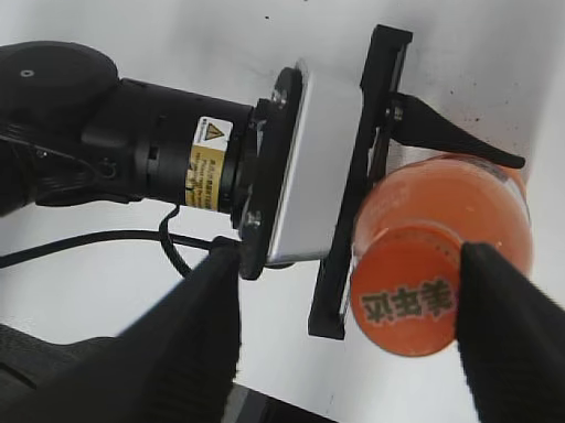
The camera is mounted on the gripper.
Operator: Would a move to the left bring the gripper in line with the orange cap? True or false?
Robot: False.
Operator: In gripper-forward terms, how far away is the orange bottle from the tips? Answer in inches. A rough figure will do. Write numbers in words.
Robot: Two inches.
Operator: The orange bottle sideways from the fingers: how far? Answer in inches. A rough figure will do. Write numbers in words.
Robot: One inch right.
